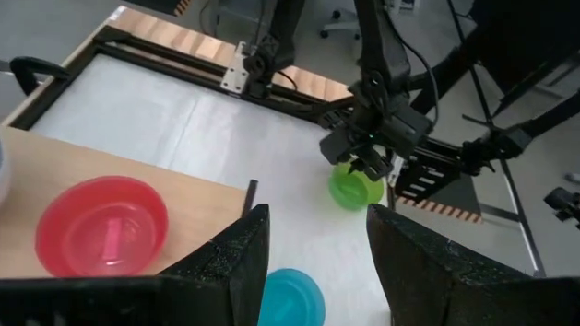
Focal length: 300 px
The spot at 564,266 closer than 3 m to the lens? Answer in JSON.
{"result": true}
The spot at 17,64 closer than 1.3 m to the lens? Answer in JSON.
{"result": true}
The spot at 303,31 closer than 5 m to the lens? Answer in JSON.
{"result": true}
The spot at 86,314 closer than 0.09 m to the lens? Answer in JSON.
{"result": true}
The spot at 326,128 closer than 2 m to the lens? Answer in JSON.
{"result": true}
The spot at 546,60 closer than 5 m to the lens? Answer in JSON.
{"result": true}
